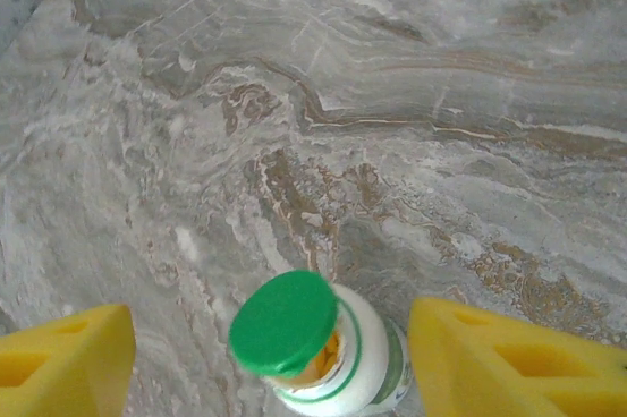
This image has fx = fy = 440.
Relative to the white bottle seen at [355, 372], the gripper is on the left.
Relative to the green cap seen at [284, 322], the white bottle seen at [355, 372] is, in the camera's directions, 25 mm to the right, 20 mm down and 6 mm forward.
